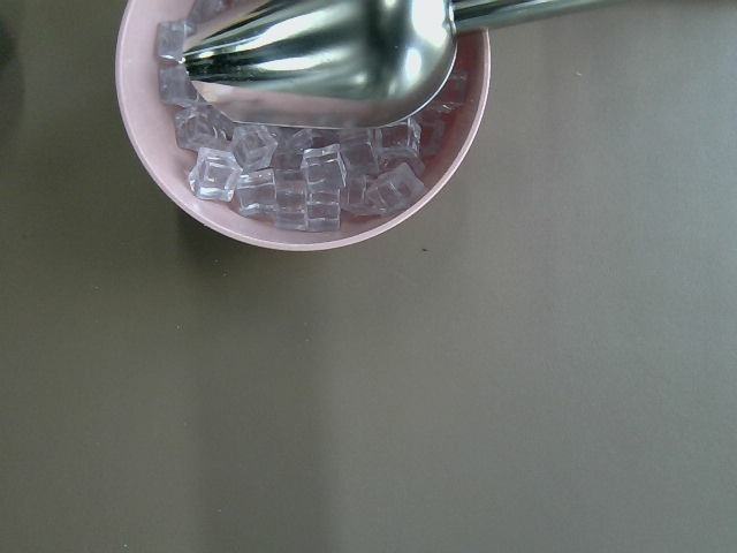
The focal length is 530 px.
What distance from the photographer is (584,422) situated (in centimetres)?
37.1

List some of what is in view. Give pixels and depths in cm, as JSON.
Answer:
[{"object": "metal scoop", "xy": [333, 59], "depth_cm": 27.5}]

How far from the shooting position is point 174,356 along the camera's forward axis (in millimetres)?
378

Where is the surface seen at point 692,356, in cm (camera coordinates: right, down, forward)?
(22.5, 5.7, 37.0)

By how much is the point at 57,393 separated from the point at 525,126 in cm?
38.3

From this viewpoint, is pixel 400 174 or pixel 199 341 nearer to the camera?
pixel 400 174

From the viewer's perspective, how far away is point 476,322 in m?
0.374

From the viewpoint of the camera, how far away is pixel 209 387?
0.377 m

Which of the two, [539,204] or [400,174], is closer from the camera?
[400,174]

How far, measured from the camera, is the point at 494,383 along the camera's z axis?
0.373 meters

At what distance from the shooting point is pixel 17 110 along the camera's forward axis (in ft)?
1.258

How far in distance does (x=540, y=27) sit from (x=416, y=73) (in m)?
0.159

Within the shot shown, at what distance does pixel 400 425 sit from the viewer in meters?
0.373

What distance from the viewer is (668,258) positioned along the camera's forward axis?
0.372 m

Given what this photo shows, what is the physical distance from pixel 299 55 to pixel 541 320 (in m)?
0.235

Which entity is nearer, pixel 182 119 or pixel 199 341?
pixel 182 119

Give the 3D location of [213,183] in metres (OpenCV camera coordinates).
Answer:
(-0.091, -0.053, 0.311)

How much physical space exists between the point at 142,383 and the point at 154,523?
0.100 metres
